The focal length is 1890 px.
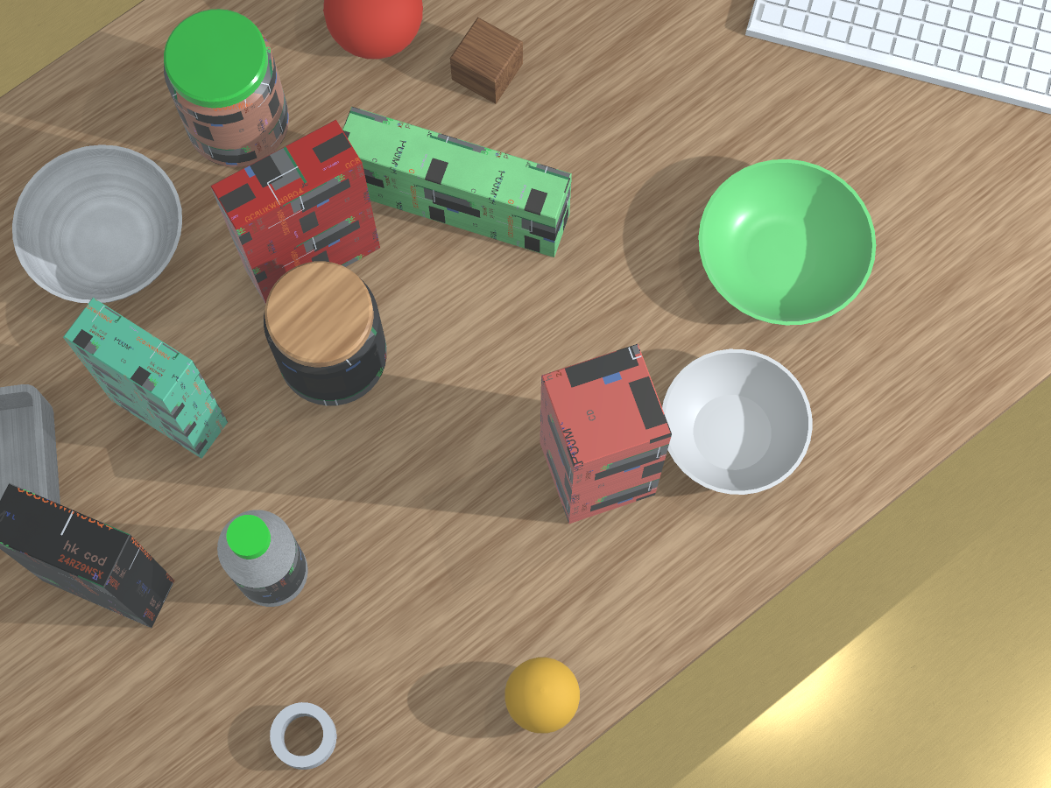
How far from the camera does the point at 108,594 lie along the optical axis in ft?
4.372

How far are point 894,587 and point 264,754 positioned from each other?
1.029 meters

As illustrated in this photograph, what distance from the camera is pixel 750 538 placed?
4.862 feet

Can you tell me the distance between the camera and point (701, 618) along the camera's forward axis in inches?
57.65

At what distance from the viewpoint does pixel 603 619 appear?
4.804 ft

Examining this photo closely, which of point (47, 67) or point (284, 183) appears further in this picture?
point (47, 67)

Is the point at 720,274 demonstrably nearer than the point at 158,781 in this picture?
No

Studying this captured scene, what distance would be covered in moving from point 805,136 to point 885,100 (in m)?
0.077

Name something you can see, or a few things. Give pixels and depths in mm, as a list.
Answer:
- jar (226,87): 1454 mm

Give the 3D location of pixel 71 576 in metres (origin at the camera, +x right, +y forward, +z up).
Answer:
(-0.319, 1.323, -0.128)

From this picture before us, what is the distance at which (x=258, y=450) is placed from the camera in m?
1.503

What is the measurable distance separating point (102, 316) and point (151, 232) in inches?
8.09

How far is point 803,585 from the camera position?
2.243 metres

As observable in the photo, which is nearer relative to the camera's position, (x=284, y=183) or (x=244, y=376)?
(x=284, y=183)

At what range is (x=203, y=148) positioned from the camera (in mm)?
1545

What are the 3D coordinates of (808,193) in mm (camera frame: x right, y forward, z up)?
(232, 1546, 164)

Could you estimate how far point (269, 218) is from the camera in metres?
1.381

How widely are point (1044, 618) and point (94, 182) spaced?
126.2 cm
